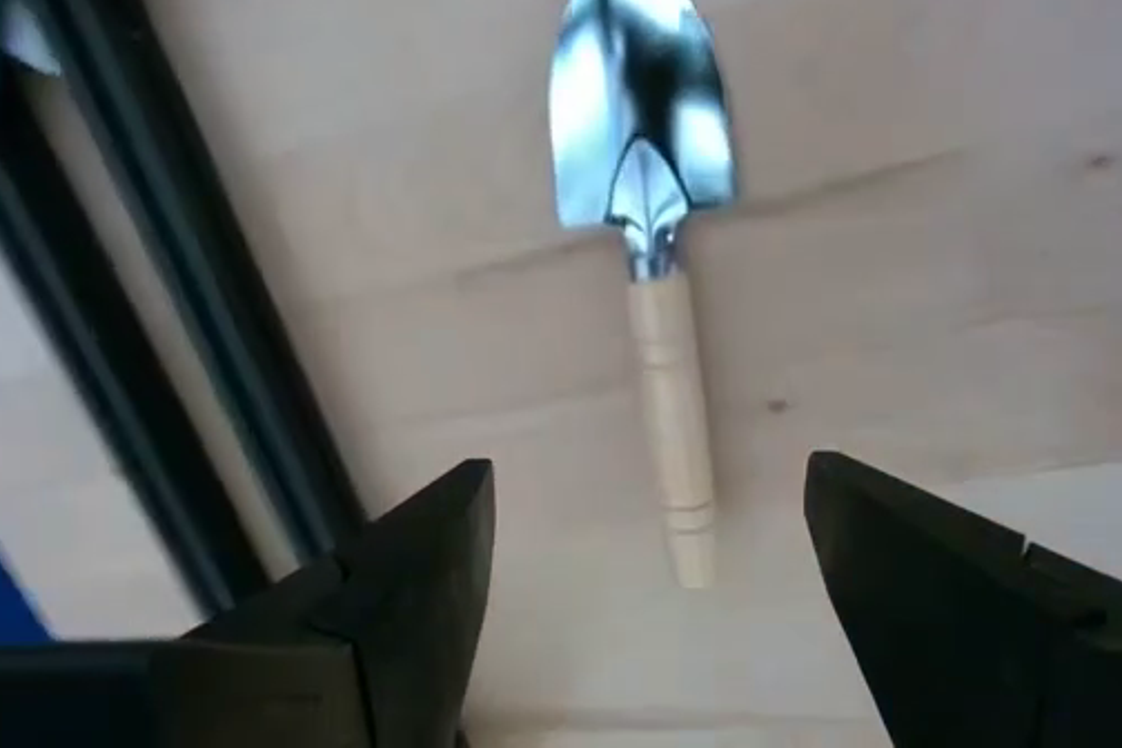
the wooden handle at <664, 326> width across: 1.8 centimetres.
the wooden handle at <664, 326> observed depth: 20.6 centimetres.
